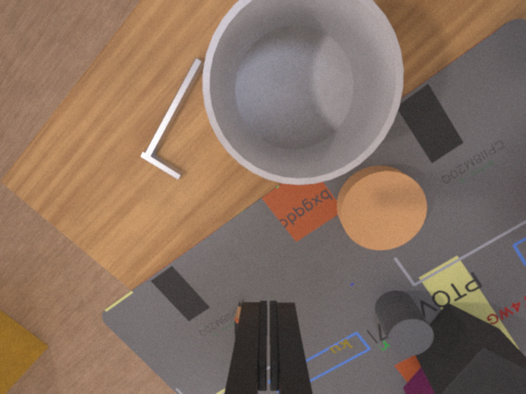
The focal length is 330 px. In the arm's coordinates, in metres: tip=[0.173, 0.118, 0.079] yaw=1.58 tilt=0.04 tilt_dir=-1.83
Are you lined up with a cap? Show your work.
Cap: pixel (381, 207)
Spot straight below the gripper: (274, 198)
Error right in the picture ≈ 0.072 m
Error up in the picture ≈ 0.000 m
Picture right, in the arm's axes = (cos(yaw), sin(yaw)) = (cos(1.58), sin(1.58)) = (-0.009, 1.000)
Picture up, in the arm's axes = (-sin(yaw), cos(yaw)) = (-1.000, -0.009)
Move = error right × picture right + error up × picture up = 0.072 × (-0.009, 1.000) + 0.000 × (-1.000, -0.009) = (-0.001, 0.072) m
Target = tip + move = (0.173, 0.118) + (-0.001, 0.072) = (0.172, 0.190) m
Distance to move = √((-0.001)² + 0.072²) = 0.072 m
Lined up (within 0.02 m)? 0.072 ≥ 0.02, so no
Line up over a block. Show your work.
Block: pixel (471, 357)
Spot straight below the gripper: (274, 198)
Error right in the picture ≈ 0.132 m
Error up in the picture ≈ -0.093 m
Picture right, in the arm's axes = (cos(yaw), sin(yaw)) = (cos(1.58), sin(1.58)) = (-0.009, 1.000)
Picture up, in the arm's axes = (-sin(yaw), cos(yaw)) = (-1.000, -0.009)
Move = error right × picture right + error up × picture up = 0.132 × (-0.009, 1.000) + (-0.093) × (-1.000, -0.009) = (0.092, 0.133) m
Target = tip + move = (0.173, 0.118) + (0.092, 0.133) = (0.265, 0.251) m
Distance to move = √(0.092² + 0.133²) = 0.162 m
Lined up to begin with (within 0.02 m)? 0.162 ≥ 0.02, so no
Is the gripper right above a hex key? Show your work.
Hex key: pixel (169, 120)
Spot straight below the gripper: (274, 198)
Error right in the picture ≈ -0.072 m
Error up in the picture ≈ 0.058 m
Picture right, in the arm's axes = (cos(yaw), sin(yaw)) = (cos(1.58), sin(1.58)) = (-0.009, 1.000)
Picture up, in the arm's axes = (-sin(yaw), cos(yaw)) = (-1.000, -0.009)
Move = error right × picture right + error up × picture up = -0.072 × (-0.009, 1.000) + 0.058 × (-1.000, -0.009) = (-0.057, -0.073) m
Target = tip + move = (0.173, 0.118) + (-0.057, -0.073) = (0.116, 0.045) m
Distance to move = √((-0.057)² + (-0.073)²) = 0.093 m
Lined up (within 0.02 m)? 0.093 ≥ 0.02, so no
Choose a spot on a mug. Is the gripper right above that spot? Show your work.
Mug: pixel (302, 86)
Spot straight below the gripper: (274, 198)
Error right in the picture ≈ 0.018 m
Error up in the picture ≈ 0.079 m
Picture right, in the arm's axes = (cos(yaw), sin(yaw)) = (cos(1.58), sin(1.58)) = (-0.009, 1.000)
Picture up, in the arm's axes = (-sin(yaw), cos(yaw)) = (-1.000, -0.009)
Move = error right × picture right + error up × picture up = 0.018 × (-0.009, 1.000) + 0.079 × (-1.000, -0.009) = (-0.079, 0.017) m
Target = tip + move = (0.173, 0.118) + (-0.079, 0.017) = (0.094, 0.135) m
Distance to move = √((-0.079)² + 0.017²) = 0.081 m
Lined up (within 0.02 m)? 0.081 ≥ 0.02, so no
